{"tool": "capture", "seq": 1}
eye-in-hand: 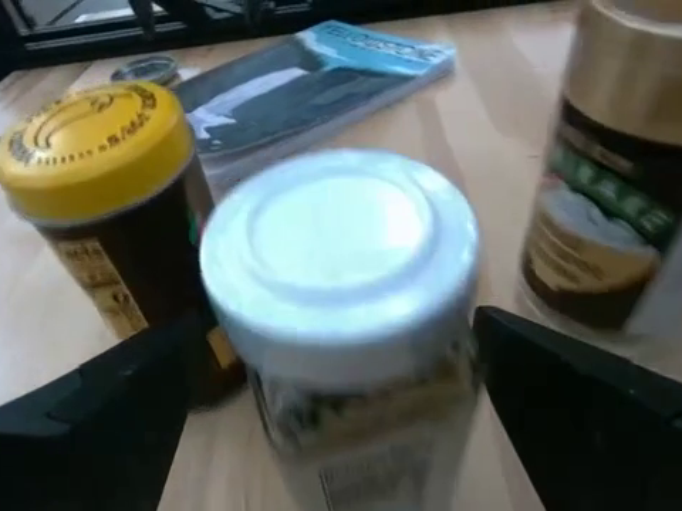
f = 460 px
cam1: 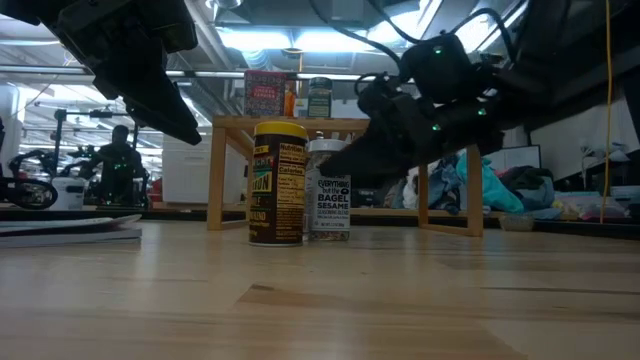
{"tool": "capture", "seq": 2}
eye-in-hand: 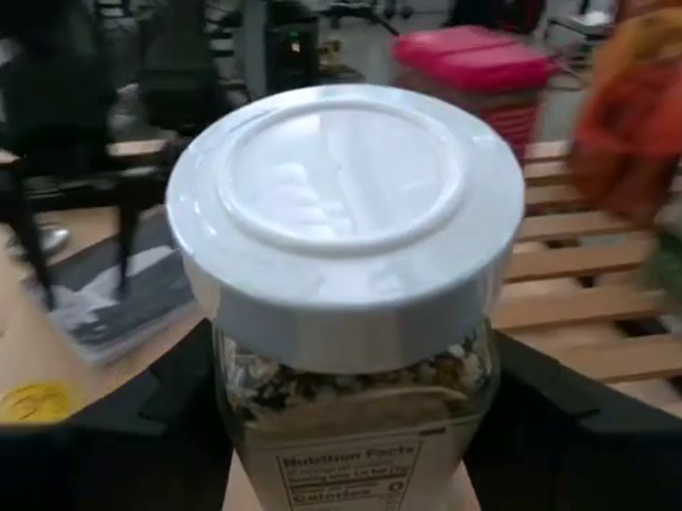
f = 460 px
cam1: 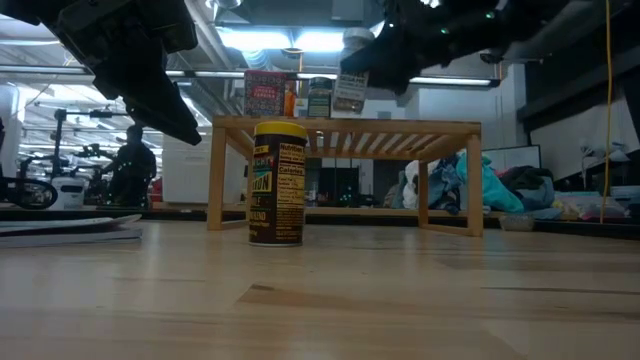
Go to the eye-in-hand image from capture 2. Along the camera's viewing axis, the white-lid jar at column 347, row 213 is 0.060 meters out.
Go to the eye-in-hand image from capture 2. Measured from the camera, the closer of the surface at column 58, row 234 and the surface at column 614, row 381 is the surface at column 614, row 381.
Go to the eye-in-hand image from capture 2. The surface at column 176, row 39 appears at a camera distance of 0.467 meters.
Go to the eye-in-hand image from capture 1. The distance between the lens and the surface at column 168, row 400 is 0.085 meters.
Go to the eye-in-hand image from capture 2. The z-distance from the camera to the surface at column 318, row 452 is 0.074 meters.
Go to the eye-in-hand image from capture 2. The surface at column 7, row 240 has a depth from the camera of 0.479 meters.
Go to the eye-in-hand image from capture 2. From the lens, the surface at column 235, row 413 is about 0.070 meters away.
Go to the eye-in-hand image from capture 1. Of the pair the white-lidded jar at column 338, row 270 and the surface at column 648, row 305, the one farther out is the surface at column 648, row 305.
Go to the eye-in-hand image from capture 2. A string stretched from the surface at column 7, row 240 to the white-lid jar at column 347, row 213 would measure 0.560 meters.
